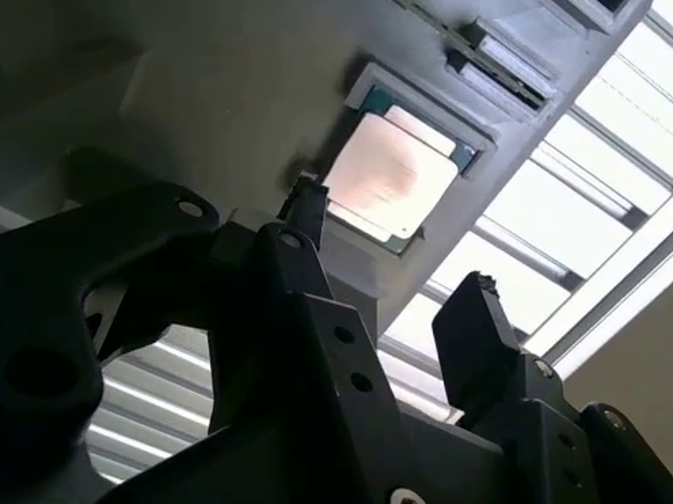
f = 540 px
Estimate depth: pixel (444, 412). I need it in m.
0.294 metres.

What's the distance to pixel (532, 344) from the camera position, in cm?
26.7 centimetres.

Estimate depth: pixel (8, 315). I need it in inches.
2.7 inches.

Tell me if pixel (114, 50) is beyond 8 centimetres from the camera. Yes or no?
Yes.

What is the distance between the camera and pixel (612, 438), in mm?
99 millimetres.

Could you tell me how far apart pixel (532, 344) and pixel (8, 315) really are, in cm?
24.7 centimetres.

